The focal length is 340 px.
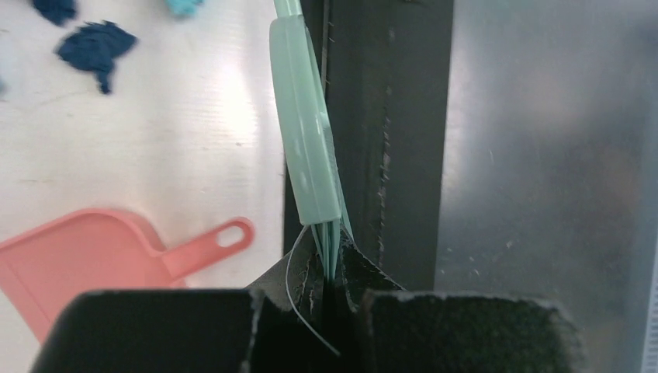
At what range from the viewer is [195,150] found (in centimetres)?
29.3

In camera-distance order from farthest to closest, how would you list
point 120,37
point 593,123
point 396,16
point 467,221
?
point 593,123
point 467,221
point 396,16
point 120,37

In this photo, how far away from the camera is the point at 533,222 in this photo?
392 millimetres

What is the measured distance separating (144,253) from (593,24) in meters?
0.534

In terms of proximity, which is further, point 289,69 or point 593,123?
point 593,123

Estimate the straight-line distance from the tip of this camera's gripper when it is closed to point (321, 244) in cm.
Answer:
3.9

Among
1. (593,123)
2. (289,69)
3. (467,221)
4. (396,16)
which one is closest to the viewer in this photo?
(289,69)

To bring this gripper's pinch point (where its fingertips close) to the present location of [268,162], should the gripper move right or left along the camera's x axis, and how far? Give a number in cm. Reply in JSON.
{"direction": "left", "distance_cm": 5.9}

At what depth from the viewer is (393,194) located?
0.343m

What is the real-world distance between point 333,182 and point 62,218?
0.283 metres

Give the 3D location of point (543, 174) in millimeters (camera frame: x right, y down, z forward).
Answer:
(244, -18, 389)

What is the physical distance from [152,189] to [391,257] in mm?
235

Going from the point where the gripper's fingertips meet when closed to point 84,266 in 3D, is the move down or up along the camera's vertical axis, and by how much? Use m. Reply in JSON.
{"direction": "down", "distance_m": 0.046}

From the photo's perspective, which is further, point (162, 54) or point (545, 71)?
point (545, 71)

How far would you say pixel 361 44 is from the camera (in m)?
0.321

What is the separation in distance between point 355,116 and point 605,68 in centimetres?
31.8

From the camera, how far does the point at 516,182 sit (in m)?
0.380

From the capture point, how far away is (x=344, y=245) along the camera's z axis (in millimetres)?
112

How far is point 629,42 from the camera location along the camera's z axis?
0.400 m

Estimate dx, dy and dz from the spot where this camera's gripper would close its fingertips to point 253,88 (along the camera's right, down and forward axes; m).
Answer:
(-0.070, -0.108, 0.151)

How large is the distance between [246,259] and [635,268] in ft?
1.647

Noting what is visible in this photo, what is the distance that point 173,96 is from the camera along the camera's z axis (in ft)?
0.934

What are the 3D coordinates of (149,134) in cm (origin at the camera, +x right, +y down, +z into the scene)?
(-15.6, -4.7, 28.3)

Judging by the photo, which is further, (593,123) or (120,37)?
(593,123)

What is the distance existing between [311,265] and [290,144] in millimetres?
35

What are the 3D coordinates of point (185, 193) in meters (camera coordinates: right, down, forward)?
(-0.130, 0.003, 0.295)

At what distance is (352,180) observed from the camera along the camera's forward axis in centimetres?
33.3
